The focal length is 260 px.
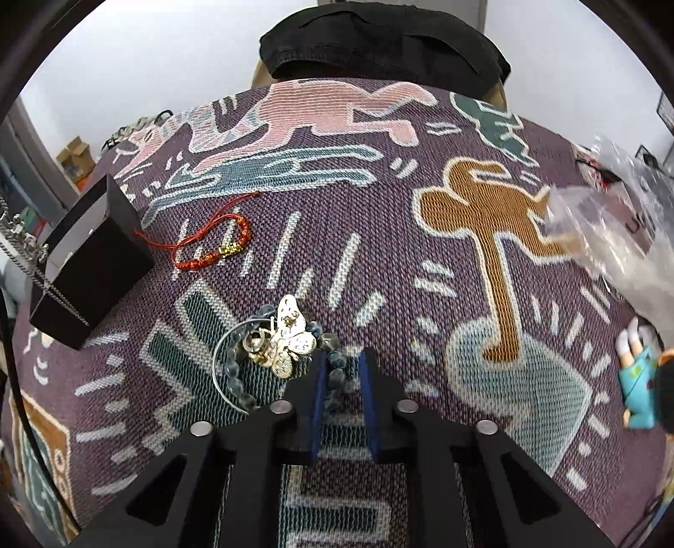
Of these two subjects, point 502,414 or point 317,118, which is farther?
point 317,118

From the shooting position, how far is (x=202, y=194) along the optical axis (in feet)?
0.678

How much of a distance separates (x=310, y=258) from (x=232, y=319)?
0.059 m

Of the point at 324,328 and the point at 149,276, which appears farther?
the point at 149,276

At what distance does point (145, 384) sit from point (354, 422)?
0.424 feet

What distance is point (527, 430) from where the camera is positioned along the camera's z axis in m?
0.093

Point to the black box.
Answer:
(99, 258)

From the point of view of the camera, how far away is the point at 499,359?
0.117m

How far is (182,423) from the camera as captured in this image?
0.108 metres

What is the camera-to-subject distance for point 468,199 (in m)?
0.181

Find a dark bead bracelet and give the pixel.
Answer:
(235, 376)

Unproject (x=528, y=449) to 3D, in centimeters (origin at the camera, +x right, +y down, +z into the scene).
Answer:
(10.2, 9.1, 8.6)

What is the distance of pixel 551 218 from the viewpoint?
0.142 meters

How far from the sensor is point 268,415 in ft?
0.227

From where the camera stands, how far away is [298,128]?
0.255 metres

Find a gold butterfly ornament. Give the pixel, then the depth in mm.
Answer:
(290, 338), 125 mm

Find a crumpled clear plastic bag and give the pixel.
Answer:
(625, 236)

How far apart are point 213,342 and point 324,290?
2.82 inches

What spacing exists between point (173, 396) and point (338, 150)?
0.231 metres

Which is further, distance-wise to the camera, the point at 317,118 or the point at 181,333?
the point at 317,118

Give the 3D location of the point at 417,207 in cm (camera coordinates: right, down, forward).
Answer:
(5.7, -4.8, 17.5)

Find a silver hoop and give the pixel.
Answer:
[218,359]

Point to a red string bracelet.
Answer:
(214, 253)
